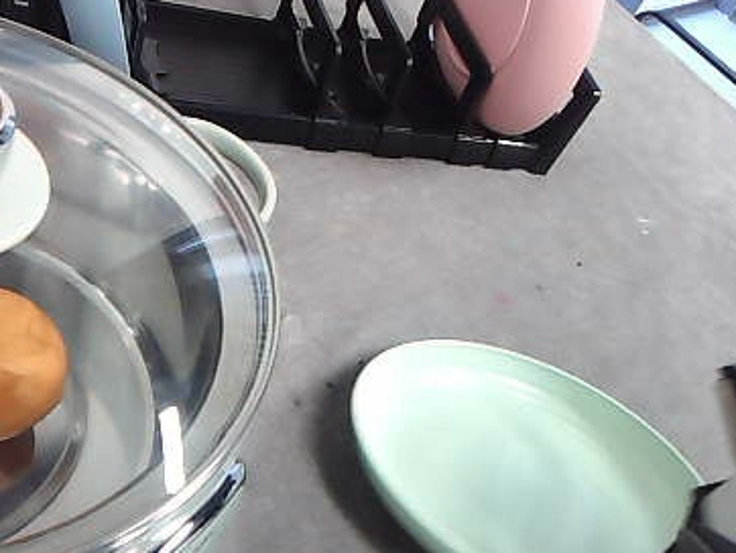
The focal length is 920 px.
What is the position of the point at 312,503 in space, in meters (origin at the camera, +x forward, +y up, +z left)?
(0.448, -0.112, 0.027)

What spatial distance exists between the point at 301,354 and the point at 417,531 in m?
0.126

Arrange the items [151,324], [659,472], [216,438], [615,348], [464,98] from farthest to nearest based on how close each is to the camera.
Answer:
[464,98], [615,348], [659,472], [151,324], [216,438]

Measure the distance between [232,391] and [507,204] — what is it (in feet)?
1.361

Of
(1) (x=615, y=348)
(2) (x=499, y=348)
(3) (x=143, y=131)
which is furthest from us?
(1) (x=615, y=348)

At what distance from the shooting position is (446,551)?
427mm

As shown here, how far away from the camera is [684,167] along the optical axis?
0.835 metres

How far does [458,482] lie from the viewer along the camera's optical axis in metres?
0.486

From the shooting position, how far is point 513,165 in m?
0.720

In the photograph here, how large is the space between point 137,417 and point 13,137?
0.547ft

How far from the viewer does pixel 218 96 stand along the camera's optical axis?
62.1cm

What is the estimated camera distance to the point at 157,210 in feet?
1.256

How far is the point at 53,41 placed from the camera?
37.6 centimetres

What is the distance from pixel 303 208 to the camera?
23.49 inches

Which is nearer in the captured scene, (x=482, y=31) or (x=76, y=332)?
(x=76, y=332)

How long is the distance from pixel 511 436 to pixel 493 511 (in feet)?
0.194

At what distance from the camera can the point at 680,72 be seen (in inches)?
38.13

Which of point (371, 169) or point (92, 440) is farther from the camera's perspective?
point (371, 169)

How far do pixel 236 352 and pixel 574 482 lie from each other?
10.49 inches

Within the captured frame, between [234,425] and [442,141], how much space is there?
41.6 cm

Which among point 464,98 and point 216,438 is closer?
point 216,438

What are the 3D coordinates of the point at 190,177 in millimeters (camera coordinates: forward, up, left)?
(375, 40, 72)

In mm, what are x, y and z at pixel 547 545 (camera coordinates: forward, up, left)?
(477, -141, -94)
